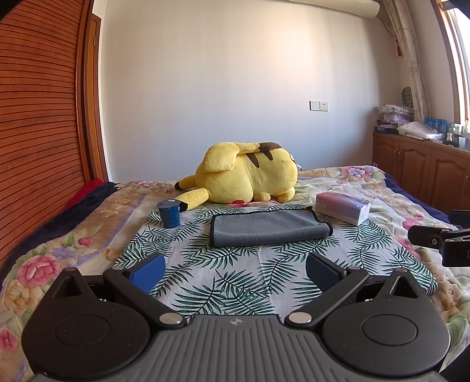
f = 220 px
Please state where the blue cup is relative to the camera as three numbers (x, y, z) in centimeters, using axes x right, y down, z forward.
(-18.1, 1.3, 56.3)

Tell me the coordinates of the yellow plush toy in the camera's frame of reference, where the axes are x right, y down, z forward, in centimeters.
(-1.1, -11.1, 75.8)

